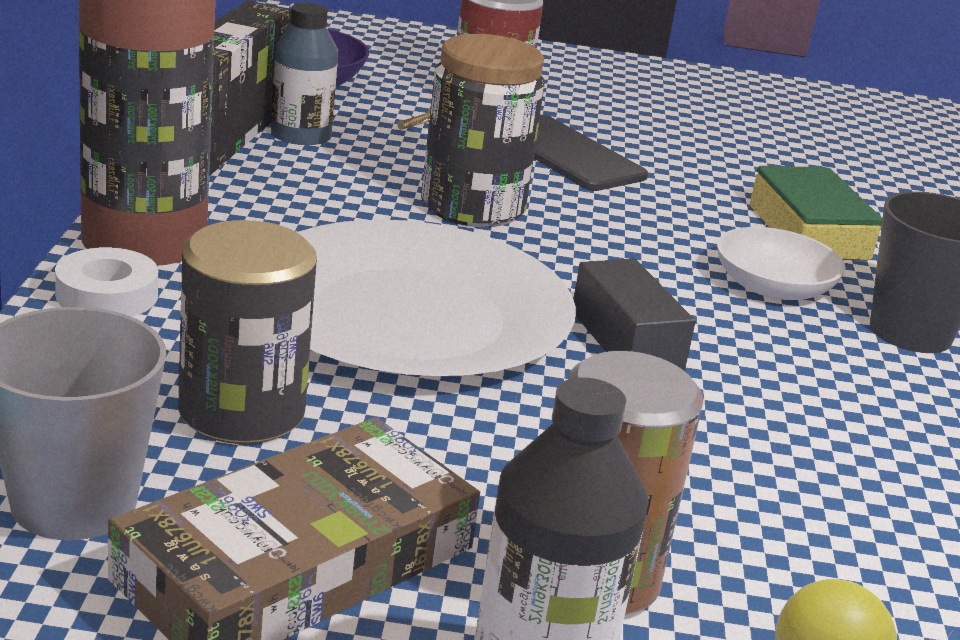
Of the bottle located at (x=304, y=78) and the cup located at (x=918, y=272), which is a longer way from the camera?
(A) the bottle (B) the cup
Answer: (A) the bottle
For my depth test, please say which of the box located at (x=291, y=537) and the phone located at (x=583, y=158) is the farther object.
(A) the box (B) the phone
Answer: (B) the phone
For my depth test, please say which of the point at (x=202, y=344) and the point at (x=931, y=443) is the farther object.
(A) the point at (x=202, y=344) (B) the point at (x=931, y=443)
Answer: (B) the point at (x=931, y=443)
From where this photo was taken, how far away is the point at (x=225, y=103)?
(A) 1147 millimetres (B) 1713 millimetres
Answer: (A) 1147 millimetres
